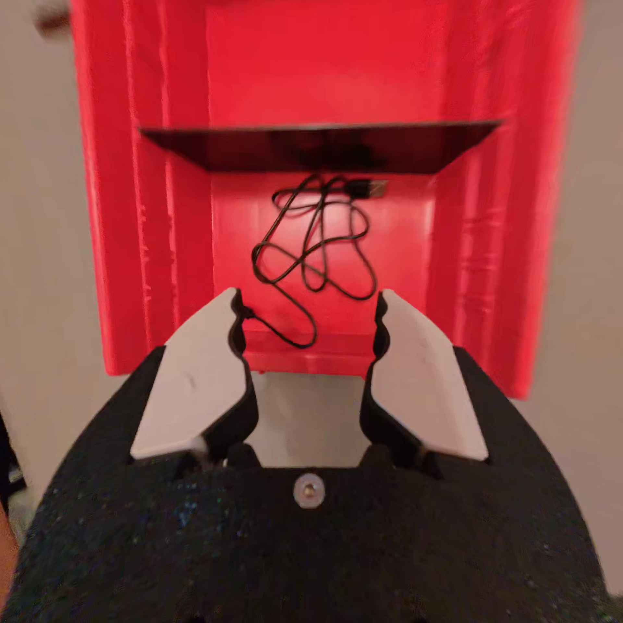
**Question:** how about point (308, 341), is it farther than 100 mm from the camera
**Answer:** Yes.

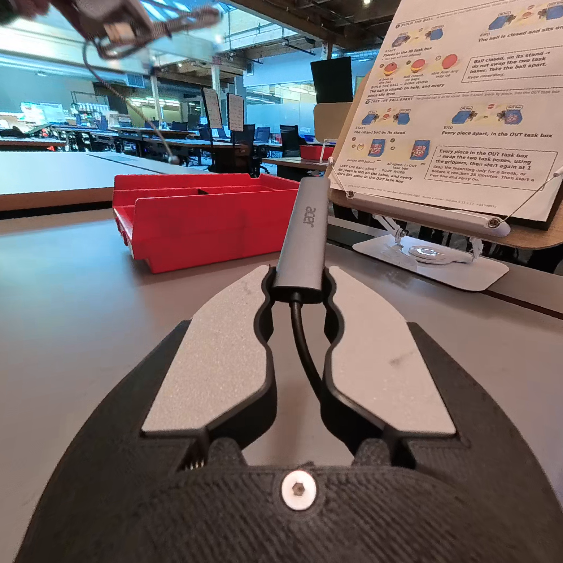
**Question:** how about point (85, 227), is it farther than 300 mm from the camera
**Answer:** Yes.

